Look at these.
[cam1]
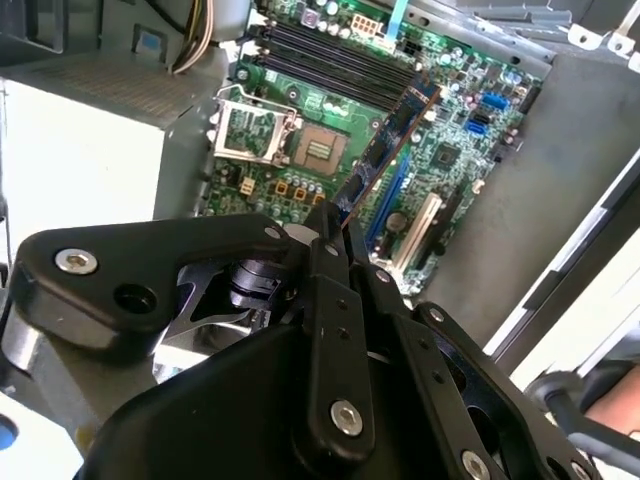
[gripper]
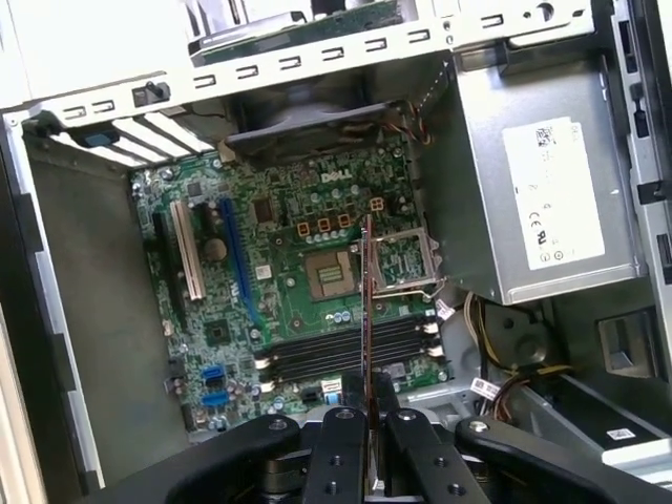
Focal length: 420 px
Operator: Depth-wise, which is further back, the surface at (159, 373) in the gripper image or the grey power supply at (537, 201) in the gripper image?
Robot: the surface at (159, 373) in the gripper image
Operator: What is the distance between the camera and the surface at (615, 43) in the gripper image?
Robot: 21.1 centimetres
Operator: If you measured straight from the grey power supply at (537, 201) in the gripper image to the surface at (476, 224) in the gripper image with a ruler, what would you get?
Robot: 3.5 centimetres
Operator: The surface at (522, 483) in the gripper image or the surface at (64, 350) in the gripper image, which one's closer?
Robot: the surface at (522, 483) in the gripper image
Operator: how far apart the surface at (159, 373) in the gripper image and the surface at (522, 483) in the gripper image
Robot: 32.7 centimetres
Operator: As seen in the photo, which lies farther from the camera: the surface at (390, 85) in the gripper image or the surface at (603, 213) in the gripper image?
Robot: the surface at (390, 85) in the gripper image
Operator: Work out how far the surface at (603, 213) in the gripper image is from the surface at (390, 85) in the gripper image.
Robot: 14.5 centimetres
